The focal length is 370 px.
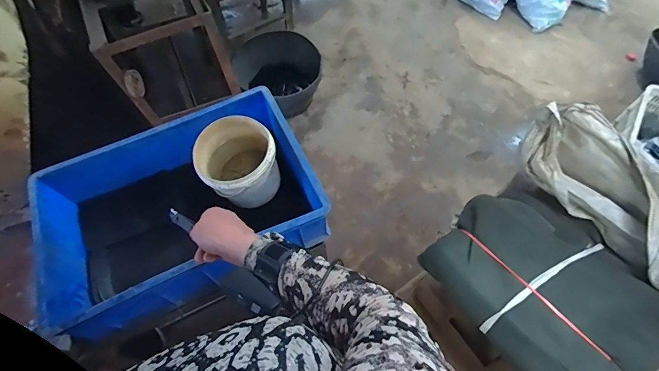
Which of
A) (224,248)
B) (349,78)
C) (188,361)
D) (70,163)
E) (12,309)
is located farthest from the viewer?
(349,78)

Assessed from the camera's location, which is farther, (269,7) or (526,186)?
(269,7)

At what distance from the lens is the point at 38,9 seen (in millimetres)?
984

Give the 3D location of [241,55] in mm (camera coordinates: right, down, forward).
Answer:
(-422, -625, 1785)

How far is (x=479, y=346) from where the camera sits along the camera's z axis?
832mm

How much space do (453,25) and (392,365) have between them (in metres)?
2.207

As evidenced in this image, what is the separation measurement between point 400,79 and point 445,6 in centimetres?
68.6

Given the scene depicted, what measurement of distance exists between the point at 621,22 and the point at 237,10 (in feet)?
7.069

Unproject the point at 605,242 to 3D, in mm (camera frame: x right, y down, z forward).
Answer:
(519, 108, 697)

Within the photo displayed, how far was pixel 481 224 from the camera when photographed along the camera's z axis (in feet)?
2.366

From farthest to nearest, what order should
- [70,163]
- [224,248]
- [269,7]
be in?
[269,7], [70,163], [224,248]

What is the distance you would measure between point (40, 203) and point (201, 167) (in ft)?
1.027

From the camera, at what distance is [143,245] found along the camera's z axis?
782mm

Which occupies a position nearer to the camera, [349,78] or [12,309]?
[12,309]

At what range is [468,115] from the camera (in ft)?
5.772

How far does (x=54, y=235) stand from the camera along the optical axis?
2.357 ft

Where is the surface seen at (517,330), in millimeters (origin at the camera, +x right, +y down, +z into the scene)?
(324, 250, 638)

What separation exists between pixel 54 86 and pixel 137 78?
231 millimetres

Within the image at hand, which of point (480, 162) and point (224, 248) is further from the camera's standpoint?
point (480, 162)

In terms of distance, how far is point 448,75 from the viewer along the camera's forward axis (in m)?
1.906

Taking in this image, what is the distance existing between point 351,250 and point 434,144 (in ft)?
2.080

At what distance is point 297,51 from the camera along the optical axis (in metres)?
1.778

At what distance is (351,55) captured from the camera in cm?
192.3
